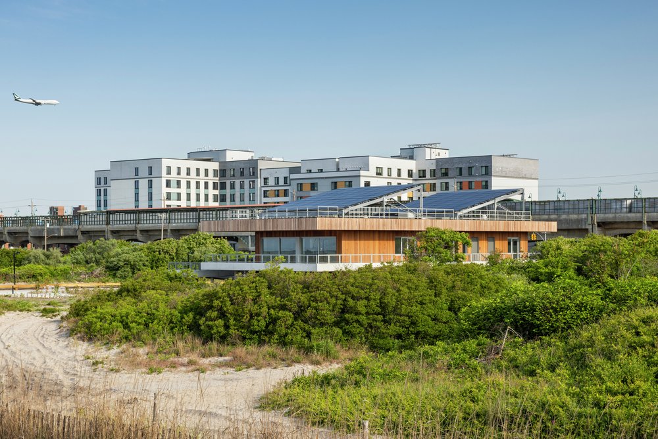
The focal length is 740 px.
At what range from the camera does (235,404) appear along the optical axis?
1706cm

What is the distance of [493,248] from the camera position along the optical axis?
2142 inches

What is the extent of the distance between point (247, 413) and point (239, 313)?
903cm

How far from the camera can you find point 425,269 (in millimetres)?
30188

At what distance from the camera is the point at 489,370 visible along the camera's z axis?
63.5 ft

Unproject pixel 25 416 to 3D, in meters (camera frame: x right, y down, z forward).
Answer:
(-6.05, 3.93, 14.83)

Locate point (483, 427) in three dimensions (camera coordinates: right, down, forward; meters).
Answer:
(3.10, 4.18, 14.93)

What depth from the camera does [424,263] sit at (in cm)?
3284

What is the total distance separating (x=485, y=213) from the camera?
2190 inches

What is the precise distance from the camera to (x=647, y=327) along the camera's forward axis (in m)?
19.2

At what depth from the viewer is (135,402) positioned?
17766 mm

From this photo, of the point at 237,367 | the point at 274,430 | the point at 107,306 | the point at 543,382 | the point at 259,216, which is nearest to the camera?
the point at 274,430

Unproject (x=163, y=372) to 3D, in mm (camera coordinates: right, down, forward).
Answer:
(-4976, 4620, 22375)

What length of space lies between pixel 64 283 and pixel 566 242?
34.4 m

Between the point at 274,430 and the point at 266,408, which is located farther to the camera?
the point at 266,408

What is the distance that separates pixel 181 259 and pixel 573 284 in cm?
4025

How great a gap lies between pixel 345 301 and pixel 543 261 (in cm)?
1698

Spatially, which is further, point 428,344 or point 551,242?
point 551,242

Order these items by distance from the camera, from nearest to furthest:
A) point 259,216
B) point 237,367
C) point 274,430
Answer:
1. point 274,430
2. point 237,367
3. point 259,216

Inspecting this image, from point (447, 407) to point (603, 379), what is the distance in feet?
12.7

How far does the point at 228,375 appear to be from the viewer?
22.0m

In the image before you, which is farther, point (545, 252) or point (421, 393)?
point (545, 252)

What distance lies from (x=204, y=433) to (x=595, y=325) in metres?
12.1
